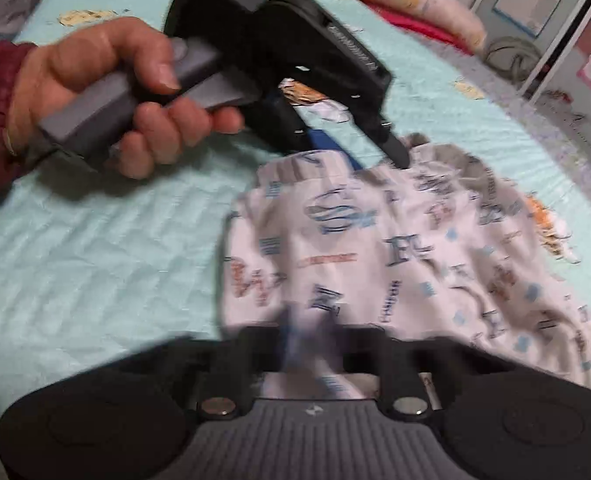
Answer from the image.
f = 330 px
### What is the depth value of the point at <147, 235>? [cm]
17.0

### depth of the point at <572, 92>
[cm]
142.6

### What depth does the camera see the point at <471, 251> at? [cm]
22.5

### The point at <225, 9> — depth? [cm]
14.8

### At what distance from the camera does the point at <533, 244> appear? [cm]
21.1

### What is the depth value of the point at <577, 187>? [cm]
59.8

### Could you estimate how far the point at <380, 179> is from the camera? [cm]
23.7

